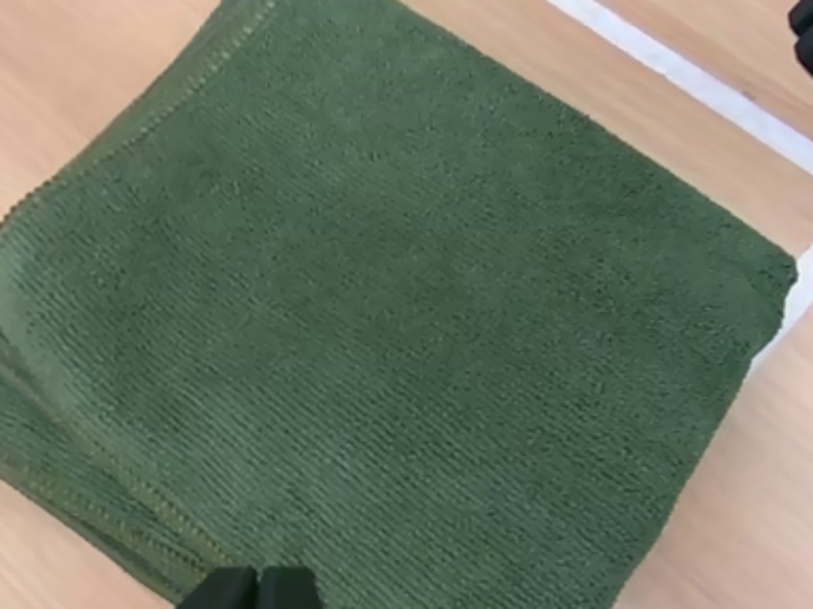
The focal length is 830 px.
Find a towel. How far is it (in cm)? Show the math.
Position in the image: (359, 315)
Edges: (178, 599), (524, 80)
Span in the image = √((524 − 178)² + (599 − 80)²) = 624 px
Real span ≈ 18.4 cm
Depth = focal length × real span / span in the image = 830 × 18.4 / 624 = 24.5 cm
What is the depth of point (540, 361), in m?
0.220
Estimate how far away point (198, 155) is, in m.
0.245
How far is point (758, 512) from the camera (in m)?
0.236
